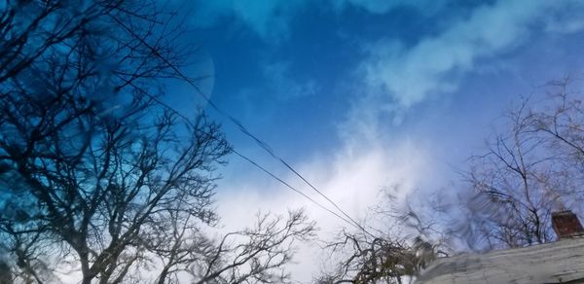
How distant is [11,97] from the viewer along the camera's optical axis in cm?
410

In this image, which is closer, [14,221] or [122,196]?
[14,221]

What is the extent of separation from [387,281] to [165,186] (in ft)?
31.0

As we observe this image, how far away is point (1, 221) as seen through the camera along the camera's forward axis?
3906mm

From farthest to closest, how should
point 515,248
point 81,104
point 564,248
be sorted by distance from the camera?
point 515,248 > point 564,248 > point 81,104

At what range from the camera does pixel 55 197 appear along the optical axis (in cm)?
443

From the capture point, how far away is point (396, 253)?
575 inches

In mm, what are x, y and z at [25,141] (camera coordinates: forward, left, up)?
(4160, 3134, 6)

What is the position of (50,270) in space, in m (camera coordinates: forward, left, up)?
(4.33, 2.96, -1.58)

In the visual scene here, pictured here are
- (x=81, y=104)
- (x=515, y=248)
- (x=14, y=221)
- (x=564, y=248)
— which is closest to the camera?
(x=14, y=221)

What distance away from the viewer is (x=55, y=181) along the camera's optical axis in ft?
14.6

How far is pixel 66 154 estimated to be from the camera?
14.6ft

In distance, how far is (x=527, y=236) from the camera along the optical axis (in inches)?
714

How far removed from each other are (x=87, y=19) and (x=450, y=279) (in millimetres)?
7514

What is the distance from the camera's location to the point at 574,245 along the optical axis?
23.8 feet

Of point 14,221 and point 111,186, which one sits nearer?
point 14,221

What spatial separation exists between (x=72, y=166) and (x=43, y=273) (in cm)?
133

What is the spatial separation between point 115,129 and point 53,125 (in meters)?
1.00

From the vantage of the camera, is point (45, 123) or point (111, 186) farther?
point (111, 186)

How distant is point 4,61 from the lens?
4168 mm

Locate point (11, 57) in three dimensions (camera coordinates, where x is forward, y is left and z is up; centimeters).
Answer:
(421, 335, 100)

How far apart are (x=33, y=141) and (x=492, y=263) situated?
844cm

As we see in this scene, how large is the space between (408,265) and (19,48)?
14.2 m
